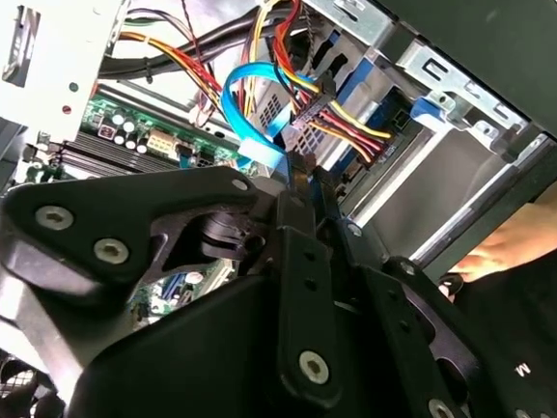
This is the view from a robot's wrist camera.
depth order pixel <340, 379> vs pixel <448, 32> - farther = pixel <448, 32>
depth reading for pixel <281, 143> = 27 centimeters
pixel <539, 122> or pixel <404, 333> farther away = pixel <539, 122>
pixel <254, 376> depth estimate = 7 centimeters
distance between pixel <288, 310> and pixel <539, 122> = 17 centimeters
